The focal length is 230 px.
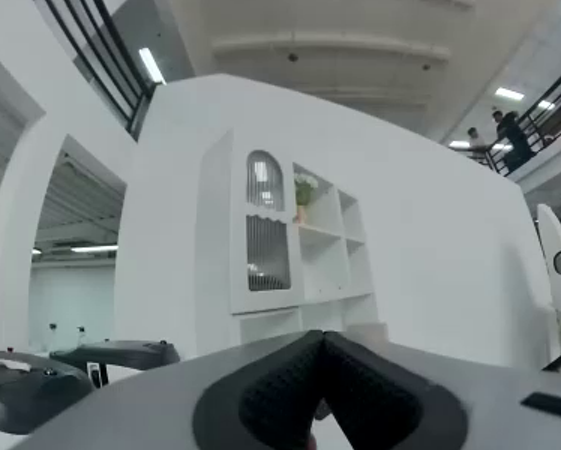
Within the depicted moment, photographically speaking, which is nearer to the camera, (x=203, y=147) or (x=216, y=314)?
(x=216, y=314)

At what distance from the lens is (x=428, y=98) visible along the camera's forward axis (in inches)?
188.35

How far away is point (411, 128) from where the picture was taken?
5754 millimetres

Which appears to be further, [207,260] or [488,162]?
[488,162]

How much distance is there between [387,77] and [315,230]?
5.487 meters

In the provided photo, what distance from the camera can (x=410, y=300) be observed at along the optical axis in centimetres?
135.9

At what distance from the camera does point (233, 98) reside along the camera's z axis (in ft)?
7.168

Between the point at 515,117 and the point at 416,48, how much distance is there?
8.774 feet

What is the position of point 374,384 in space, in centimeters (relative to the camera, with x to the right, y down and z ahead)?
(3.2, 5.8, 6.8)

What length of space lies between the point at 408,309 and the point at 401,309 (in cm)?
5.7

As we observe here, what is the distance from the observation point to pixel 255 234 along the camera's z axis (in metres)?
0.757

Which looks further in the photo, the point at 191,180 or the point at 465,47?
the point at 465,47

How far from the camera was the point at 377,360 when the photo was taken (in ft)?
0.246

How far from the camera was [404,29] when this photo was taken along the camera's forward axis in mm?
3359

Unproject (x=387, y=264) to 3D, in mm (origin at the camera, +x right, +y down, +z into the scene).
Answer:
(744, 286, 1461)

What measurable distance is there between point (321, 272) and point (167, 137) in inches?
77.03

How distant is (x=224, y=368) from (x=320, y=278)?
3.974 feet

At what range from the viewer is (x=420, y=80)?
4353mm

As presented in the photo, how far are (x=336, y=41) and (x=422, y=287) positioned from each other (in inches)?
195.84

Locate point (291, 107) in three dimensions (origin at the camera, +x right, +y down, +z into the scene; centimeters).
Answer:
(8.4, -115.8, 208.1)

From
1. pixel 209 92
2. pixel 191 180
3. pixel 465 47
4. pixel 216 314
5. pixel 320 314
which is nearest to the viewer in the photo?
pixel 216 314

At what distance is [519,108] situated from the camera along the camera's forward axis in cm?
365.3

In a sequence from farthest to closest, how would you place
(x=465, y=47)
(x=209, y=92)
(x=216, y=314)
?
(x=465, y=47)
(x=209, y=92)
(x=216, y=314)
